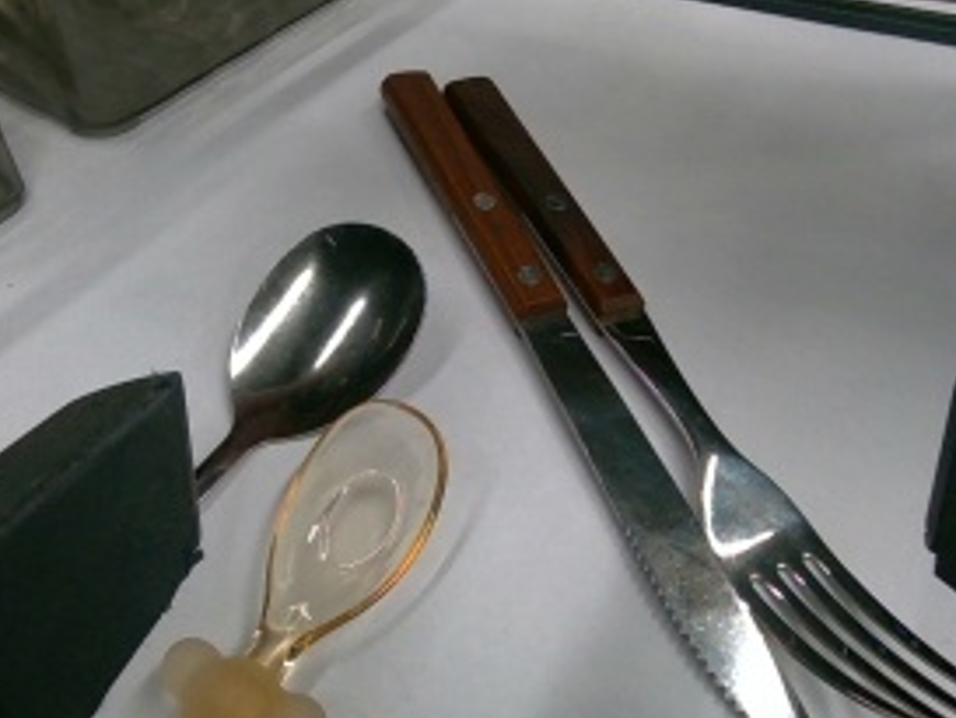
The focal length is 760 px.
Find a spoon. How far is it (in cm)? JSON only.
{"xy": [330, 320], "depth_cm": 16.0}
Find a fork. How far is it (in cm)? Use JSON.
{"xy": [821, 614], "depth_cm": 14.1}
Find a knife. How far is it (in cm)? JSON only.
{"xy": [709, 614], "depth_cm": 13.9}
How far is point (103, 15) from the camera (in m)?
0.189
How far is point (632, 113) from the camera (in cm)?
24.9
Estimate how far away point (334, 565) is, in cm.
14.0
